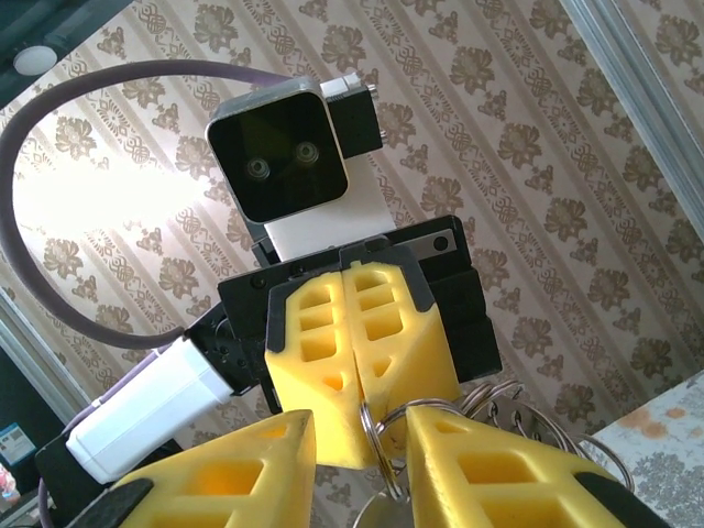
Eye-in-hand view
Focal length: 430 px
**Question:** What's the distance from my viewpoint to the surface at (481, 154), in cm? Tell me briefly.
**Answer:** It's roughly 66.0 centimetres from the lens.

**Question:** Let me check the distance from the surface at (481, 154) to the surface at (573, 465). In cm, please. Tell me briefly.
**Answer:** Roughly 64.8 centimetres in a straight line.

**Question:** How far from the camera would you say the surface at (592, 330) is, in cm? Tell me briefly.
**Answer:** I'd say 69.1 centimetres.

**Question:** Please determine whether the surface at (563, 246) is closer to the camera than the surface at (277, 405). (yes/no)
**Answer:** No.

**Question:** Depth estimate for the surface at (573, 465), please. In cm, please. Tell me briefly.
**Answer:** 6.5 centimetres from the camera.

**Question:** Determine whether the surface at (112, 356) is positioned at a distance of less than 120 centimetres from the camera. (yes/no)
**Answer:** Yes.

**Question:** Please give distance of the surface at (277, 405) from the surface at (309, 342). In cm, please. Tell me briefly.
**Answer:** The distance is about 7.9 centimetres.

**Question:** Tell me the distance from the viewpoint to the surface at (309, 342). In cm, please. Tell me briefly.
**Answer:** About 12.1 centimetres from the camera.

